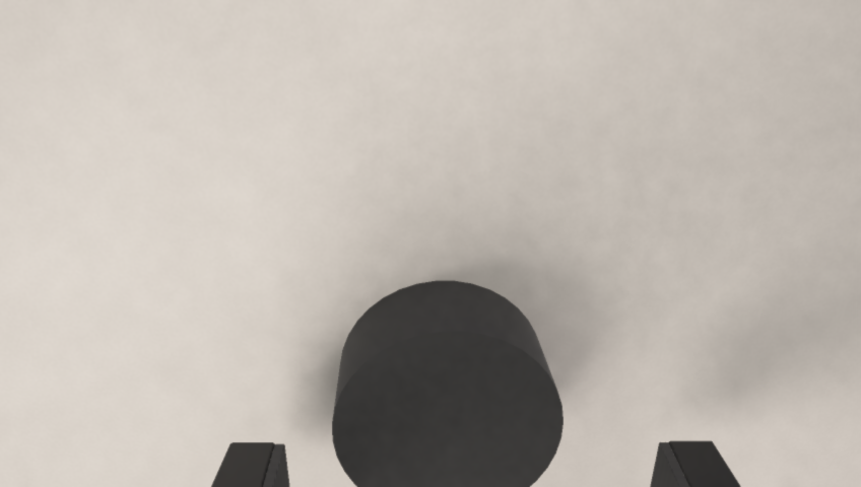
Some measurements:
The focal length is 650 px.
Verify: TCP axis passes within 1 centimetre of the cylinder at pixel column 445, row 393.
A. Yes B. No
B
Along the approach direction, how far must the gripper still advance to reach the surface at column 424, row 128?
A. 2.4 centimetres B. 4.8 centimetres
A
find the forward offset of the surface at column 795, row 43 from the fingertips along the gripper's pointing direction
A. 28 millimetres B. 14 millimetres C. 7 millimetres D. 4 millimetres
A
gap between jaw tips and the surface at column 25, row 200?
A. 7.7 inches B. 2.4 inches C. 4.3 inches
C
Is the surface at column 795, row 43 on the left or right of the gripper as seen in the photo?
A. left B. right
B
